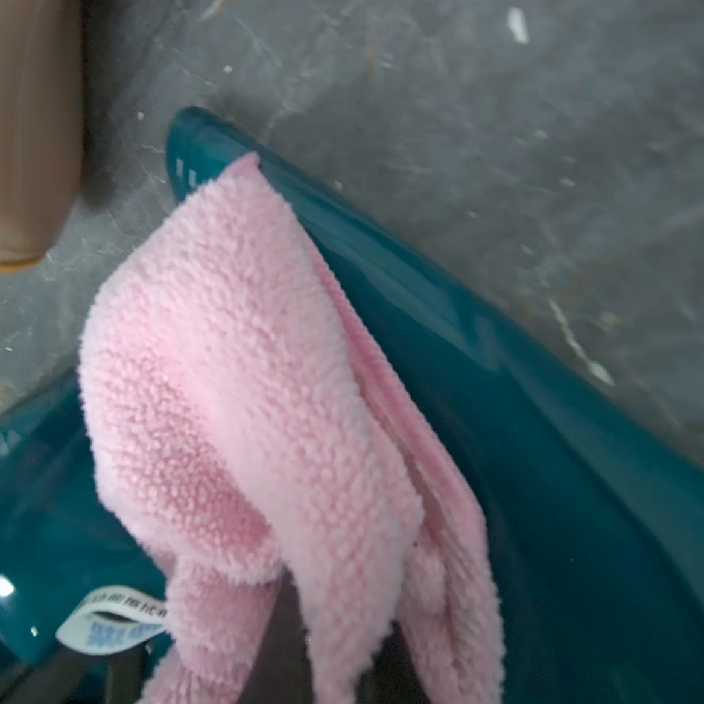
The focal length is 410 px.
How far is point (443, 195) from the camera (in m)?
0.121
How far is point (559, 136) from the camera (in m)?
0.107
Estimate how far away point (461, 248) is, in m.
0.121
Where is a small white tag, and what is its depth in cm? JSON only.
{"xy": [93, 634], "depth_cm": 12.0}
